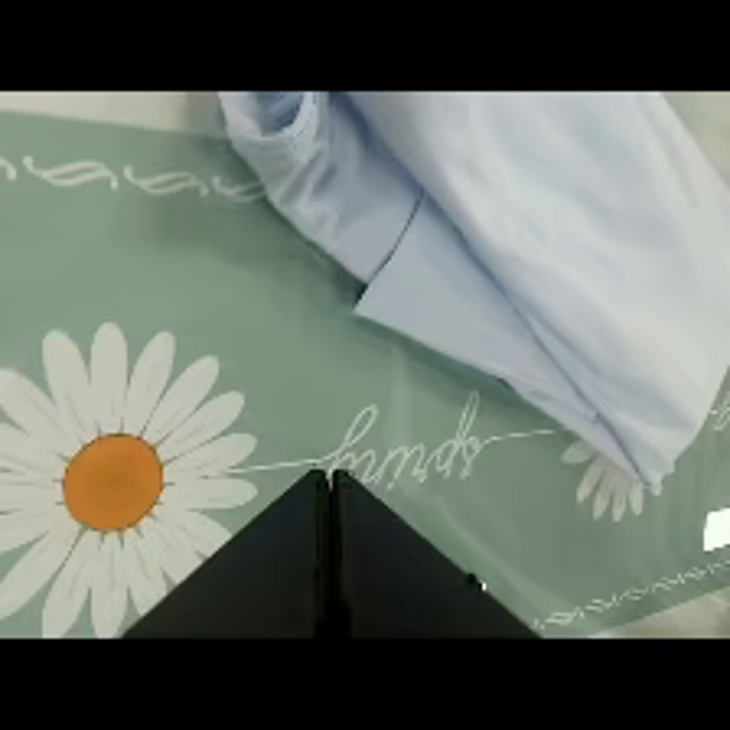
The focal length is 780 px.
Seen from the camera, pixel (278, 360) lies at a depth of 12.9 inches.
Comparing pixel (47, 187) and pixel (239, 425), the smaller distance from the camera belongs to pixel (47, 187).
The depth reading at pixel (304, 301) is 13.0 inches.
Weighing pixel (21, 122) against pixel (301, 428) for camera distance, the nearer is pixel (21, 122).
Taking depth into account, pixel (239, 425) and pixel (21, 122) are 5.4 inches apart.
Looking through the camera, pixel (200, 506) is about 12.4 inches away.
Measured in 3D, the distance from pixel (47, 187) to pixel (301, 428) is 5.5 inches.
